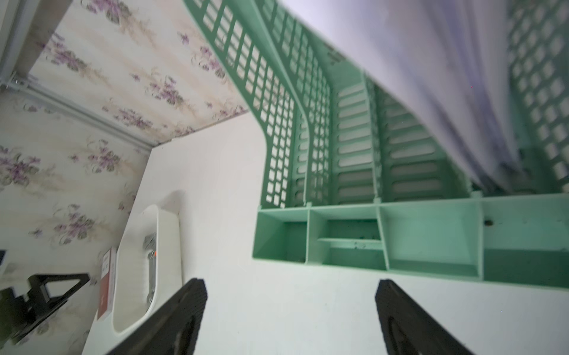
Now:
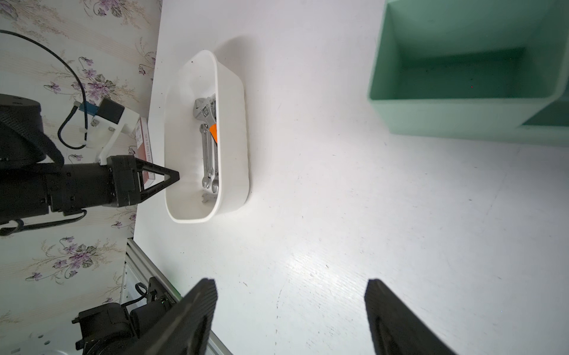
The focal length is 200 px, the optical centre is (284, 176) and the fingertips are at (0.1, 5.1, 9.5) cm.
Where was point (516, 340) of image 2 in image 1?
out of view
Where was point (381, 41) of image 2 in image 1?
[259, 230]
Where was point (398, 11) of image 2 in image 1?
[268, 214]
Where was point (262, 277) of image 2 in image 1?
out of view
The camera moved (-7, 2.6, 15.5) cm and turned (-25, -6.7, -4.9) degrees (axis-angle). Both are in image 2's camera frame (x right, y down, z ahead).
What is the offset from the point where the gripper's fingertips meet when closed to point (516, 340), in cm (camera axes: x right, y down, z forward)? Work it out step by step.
Match in image 1: out of view, so can't triangulate
Depth ≈ 14.8 cm
Right of the camera ≈ 17.3 cm
Down from the camera ≈ 11.4 cm
Offset = (right, down, depth) − fingertips = (17.3, 11.4, 14.8) − (0.1, 5.1, 9.5) = (17.2, 6.3, 5.3) cm
Between the fingers? no
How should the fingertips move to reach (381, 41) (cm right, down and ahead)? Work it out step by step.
Match in image 1: (259, 230)
Lens distortion: small
Without the rotation = (259, 230) rotated by (25, 6.7, 4.9) degrees = (282, 140)
Disparity in x = 282 − 381 = -99 px
Pixels from centre = 282 − 284 = -2 px
Depth = (focal length × move right − pixels from centre × move ahead) ÷ disparity = (200 × (-7) − (-2) × 15.5) ÷ (-99) = (-1400 − (-31)) ÷ (-99) = -1369 ÷ (-99) = 13.8 cm
Right of the camera ≈ 6.8 cm
Down from the camera ≈ -8.7 cm
Offset = (right, down, depth) − fingertips = (6.8, -8.7, 13.8) − (0.1, 5.1, 9.5) = (6.7, -13.8, 4.3) cm
Between the fingers? no
